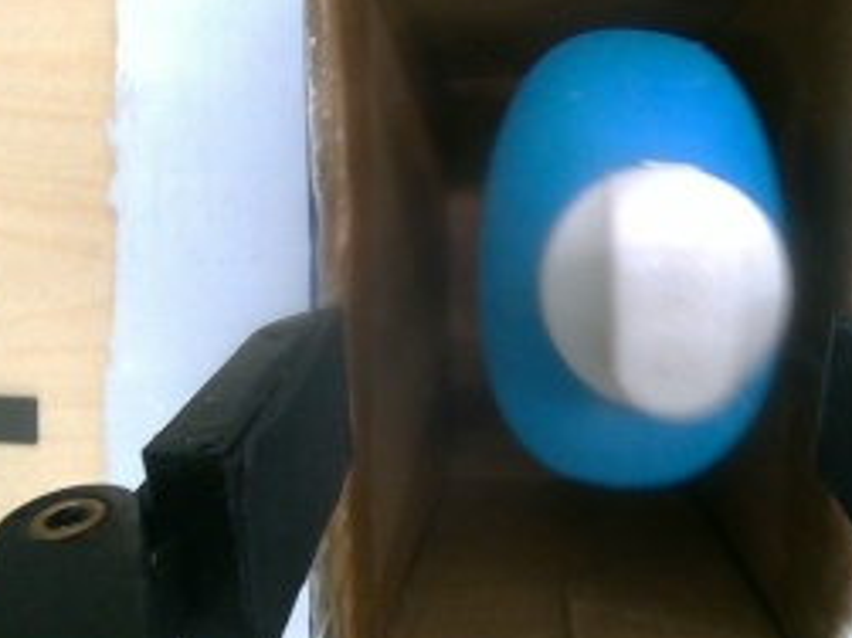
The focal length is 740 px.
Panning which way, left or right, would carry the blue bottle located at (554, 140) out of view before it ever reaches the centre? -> left
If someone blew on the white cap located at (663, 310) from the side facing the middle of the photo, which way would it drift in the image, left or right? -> right
